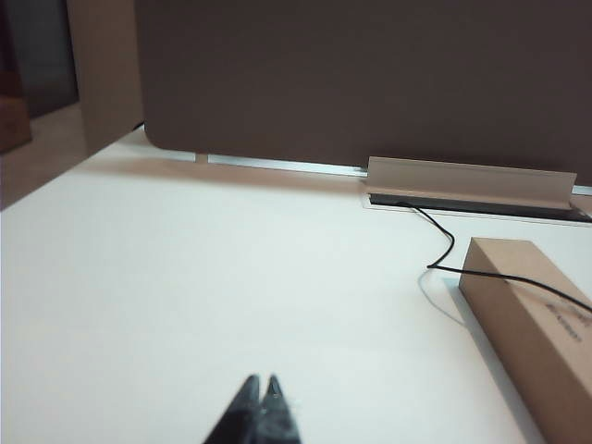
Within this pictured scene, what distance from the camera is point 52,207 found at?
591 mm

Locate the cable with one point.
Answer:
(450, 237)

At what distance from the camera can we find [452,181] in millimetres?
777

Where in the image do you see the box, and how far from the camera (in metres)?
(536, 324), 0.328 metres

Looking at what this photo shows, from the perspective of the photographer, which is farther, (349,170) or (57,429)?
(349,170)

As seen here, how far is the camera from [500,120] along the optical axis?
756 millimetres

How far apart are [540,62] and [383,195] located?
340 mm

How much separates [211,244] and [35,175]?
95.60 inches

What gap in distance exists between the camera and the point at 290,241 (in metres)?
0.553

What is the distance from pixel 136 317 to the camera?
0.394 metres

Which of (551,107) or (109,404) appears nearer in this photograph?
(109,404)

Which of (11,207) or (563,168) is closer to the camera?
(11,207)

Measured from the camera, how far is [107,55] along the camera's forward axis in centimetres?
205.3

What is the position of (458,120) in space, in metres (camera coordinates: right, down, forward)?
(0.278, -0.185, 0.759)

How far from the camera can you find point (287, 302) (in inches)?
17.06

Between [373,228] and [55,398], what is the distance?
43.0cm

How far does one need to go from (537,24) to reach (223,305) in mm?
664

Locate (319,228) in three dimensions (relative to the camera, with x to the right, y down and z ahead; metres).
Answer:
(0.022, 0.008, 0.595)

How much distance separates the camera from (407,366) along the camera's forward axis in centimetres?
36.4
